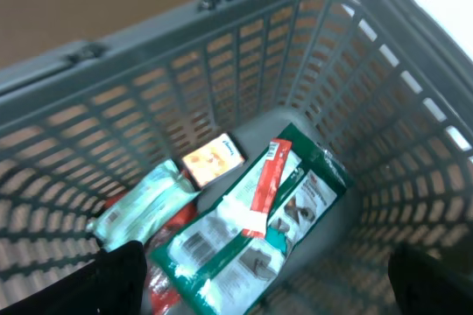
What lateral offset do the fingertips have to make up to be aligned with the grey basket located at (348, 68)? Use cm. Answer: right by 9.8 centimeters
In the gripper frame, how far must I translate up or down so I'm aligned with the grey basket? Use cm. Answer: up by 1.9 centimeters
If the gripper moves 41 centimeters in the direction it points, is it still short of the grey basket, or not? Reply YES or NO. Answer: NO
